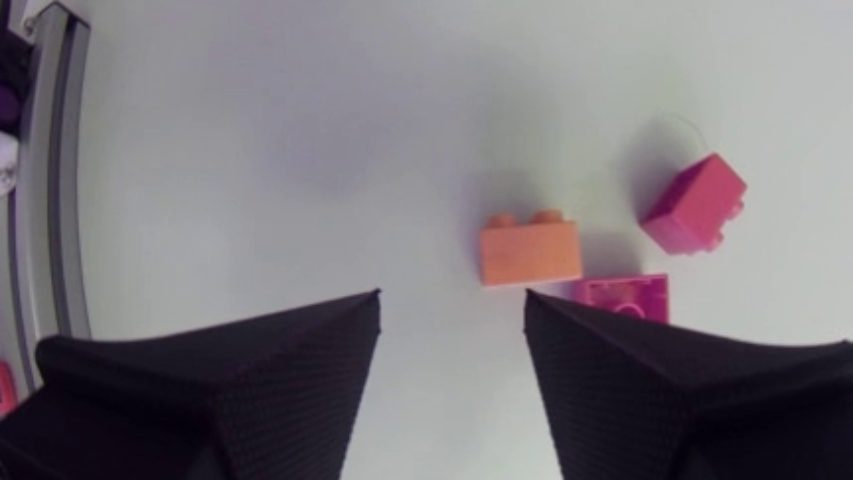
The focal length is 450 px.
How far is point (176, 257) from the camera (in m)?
0.176
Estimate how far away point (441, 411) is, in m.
0.159
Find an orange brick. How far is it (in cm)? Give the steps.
Position in the image: (530, 253)
Opposite edges: (480, 251), (578, 243)
Apparent size = sqrt((578 - 480)^2 + (251 - 243)^2) = 98 px
Real size: about 3.2 cm
Distance from the camera = focal length * real size / apparent size = 450 * 3.2 / 98 = 14.7 cm
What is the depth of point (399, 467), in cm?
15.4
